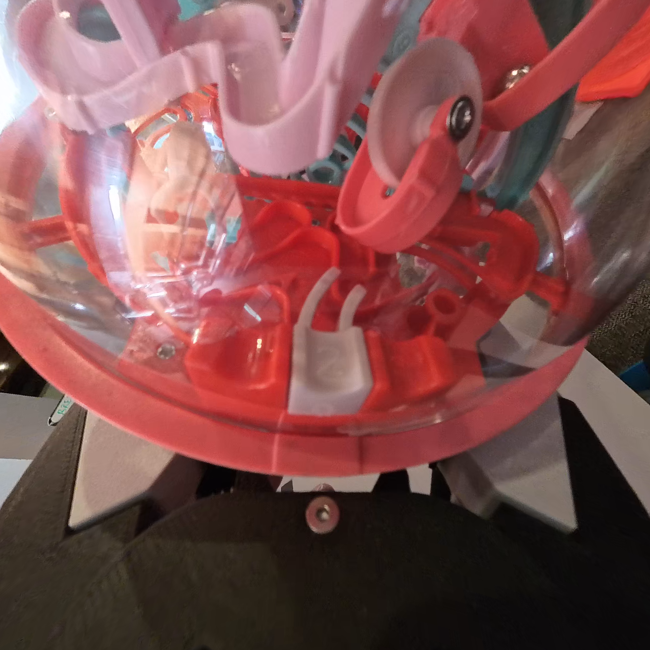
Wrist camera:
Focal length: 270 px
| how much farther pixel 634,407 is than pixel 173,492 | 0.185 m |
| pixel 285,232 distance from lens | 0.060 m |
| true distance pixel 285,232 to pixel 634,407 | 0.357 m |
| pixel 629,11 observed depth | 0.048 m |
